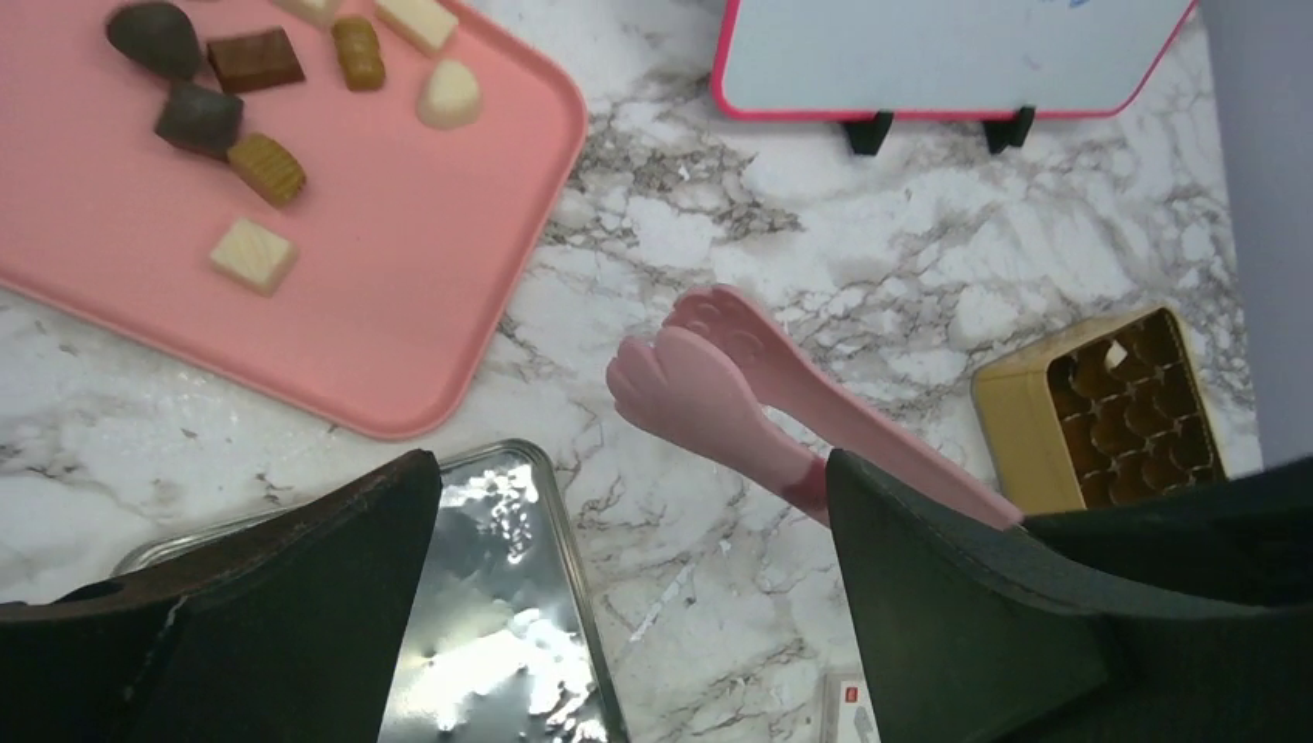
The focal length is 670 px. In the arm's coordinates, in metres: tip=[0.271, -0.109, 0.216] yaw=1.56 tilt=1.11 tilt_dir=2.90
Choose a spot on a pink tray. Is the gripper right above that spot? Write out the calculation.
Pink tray: pixel (417, 217)
Where the gripper would land: (471, 486)
Error right in the image ≈ -0.033 m
Error up in the image ≈ 0.131 m
Image right, in the arm's axes = (cos(yaw), sin(yaw)) = (cos(1.56), sin(1.56)) = (0.011, 1.000)
Image up, in the arm's axes = (-sin(yaw), cos(yaw)) = (-1.000, 0.011)
Move = error right × image right + error up × image up = -0.033 × (0.011, 1.000) + 0.131 × (-1.000, 0.011) = (-0.131, -0.032) m
Goal = tip + move = (0.271, -0.109) + (-0.131, -0.032) = (0.140, -0.141) m
Distance to move = √((-0.131)² + (-0.032)²) = 0.135 m
Lined up (within 0.02 m)? 0.135 ≥ 0.02, so no
